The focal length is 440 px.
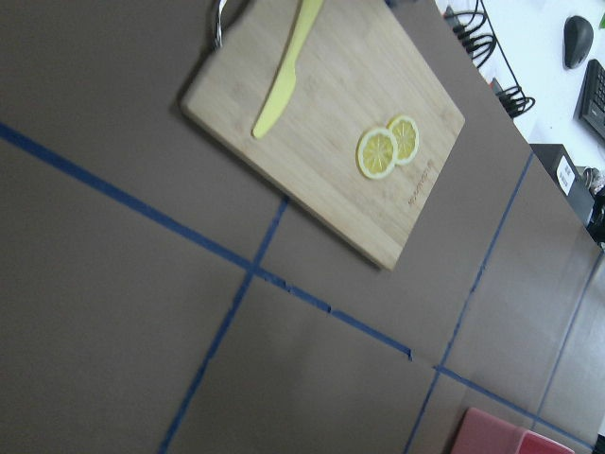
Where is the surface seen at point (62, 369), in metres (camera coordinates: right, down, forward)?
(-0.204, 0.119, 0.374)

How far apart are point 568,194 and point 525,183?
0.229m

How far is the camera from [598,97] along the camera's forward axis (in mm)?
1039

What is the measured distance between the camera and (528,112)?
895 millimetres

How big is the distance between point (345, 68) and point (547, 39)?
0.663 metres

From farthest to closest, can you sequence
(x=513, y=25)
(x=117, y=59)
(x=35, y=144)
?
(x=513, y=25) → (x=117, y=59) → (x=35, y=144)

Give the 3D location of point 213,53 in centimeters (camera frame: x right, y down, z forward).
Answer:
(-8.1, -15.9, 39.6)

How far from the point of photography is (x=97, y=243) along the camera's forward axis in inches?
14.72

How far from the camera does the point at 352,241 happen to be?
527mm

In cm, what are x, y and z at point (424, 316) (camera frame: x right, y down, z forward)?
(18.1, 12.9, 65.3)

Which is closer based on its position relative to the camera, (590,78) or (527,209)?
(527,209)

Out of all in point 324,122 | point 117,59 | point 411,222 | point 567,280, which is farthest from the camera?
point 567,280

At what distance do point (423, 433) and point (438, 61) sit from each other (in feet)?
1.828

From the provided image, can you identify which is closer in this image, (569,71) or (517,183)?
(517,183)

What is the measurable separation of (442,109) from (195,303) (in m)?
0.400

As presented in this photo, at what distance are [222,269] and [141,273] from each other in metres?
0.080

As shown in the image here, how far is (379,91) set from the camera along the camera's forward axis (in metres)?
0.511

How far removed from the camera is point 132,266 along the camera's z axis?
39.4 centimetres

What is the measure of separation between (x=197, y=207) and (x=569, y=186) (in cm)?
82.9

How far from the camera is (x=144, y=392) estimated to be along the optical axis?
0.418m

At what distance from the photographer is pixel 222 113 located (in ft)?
1.330

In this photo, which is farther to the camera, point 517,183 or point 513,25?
point 513,25

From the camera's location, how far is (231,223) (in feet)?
1.458
